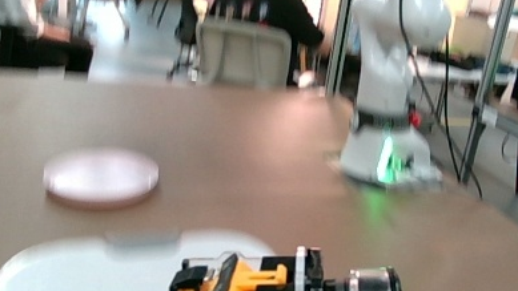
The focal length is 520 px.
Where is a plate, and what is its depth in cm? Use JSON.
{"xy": [95, 177], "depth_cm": 89.8}
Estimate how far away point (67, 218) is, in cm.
79.5
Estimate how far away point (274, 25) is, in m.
2.439
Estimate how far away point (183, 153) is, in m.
1.120
